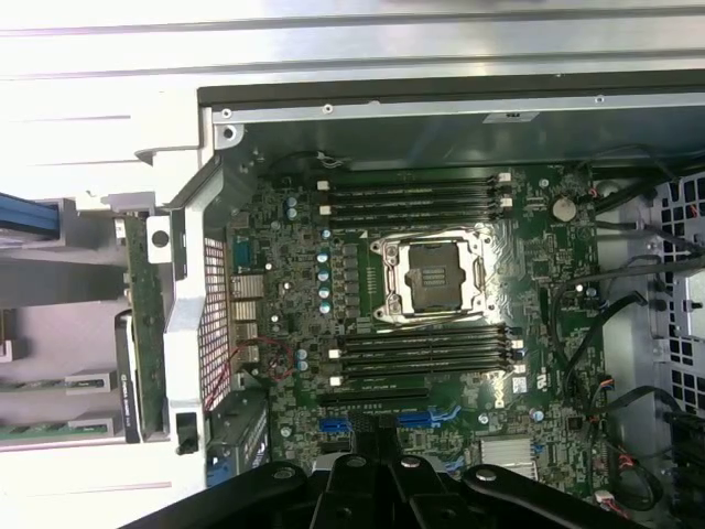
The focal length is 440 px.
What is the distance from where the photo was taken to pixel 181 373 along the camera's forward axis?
0.683 feet

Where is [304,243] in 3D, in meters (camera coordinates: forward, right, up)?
(0.360, -0.039, 0.022)

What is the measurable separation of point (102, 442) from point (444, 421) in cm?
29.4

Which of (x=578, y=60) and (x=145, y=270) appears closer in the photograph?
(x=145, y=270)

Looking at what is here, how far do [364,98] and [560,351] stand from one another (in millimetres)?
265

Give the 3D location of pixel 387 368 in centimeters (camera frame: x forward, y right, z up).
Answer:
(35.8, 2.9, -8.2)

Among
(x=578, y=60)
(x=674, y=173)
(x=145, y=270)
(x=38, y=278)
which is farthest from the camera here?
(x=578, y=60)

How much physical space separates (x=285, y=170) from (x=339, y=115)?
0.419ft

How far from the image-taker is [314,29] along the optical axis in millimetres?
386

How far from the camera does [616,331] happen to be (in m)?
0.375

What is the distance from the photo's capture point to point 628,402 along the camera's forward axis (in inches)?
13.53

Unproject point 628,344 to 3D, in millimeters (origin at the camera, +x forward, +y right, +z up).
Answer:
(377, 243, -66)

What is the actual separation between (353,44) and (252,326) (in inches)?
10.34

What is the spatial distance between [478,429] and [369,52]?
1.119 feet

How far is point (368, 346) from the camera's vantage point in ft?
1.173

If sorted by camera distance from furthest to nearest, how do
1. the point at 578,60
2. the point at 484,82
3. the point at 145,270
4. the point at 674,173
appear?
the point at 578,60 → the point at 674,173 → the point at 145,270 → the point at 484,82

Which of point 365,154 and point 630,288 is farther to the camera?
point 630,288

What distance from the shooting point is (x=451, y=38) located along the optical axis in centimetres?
38.8

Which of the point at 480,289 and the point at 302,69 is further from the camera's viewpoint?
the point at 302,69

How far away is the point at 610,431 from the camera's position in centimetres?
36.7

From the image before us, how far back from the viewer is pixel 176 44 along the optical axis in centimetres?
38.3

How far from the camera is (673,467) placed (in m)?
0.354

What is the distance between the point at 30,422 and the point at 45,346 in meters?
0.065
